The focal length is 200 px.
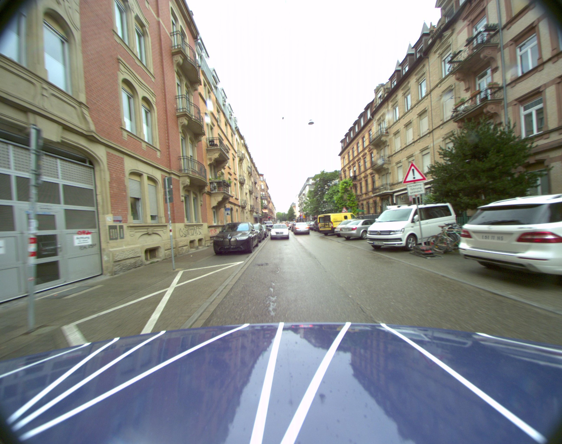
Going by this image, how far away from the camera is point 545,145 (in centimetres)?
1046

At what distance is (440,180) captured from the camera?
40.3ft

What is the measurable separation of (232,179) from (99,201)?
62.0 feet

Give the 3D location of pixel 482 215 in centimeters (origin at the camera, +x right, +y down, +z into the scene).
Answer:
(485, -22, 477)

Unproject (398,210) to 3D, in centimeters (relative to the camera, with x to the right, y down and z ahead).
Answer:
(596, -71, 1011)

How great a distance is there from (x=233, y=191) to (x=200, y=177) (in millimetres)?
12276

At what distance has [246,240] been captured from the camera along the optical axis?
32.5 ft

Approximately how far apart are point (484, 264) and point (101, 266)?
34.0 feet

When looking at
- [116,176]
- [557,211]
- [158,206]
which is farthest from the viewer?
[158,206]

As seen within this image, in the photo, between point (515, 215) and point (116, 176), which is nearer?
point (515, 215)

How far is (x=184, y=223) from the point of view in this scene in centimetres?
1137

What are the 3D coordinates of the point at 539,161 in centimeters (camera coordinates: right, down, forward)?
(1403, -342, 1077)

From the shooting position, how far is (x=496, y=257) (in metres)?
4.22

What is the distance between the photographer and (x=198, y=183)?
12.2m

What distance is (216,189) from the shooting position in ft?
52.8

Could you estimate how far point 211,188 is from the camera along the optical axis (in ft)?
52.4

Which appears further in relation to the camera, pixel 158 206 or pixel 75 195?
pixel 158 206

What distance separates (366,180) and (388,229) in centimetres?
2706

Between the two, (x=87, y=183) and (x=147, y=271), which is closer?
(x=87, y=183)

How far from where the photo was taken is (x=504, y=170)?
394 inches

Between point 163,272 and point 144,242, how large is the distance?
199 cm

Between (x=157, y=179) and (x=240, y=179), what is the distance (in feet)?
65.0

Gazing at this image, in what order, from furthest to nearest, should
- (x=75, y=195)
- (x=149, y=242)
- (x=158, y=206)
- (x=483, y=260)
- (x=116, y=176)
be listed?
(x=158, y=206)
(x=149, y=242)
(x=116, y=176)
(x=75, y=195)
(x=483, y=260)
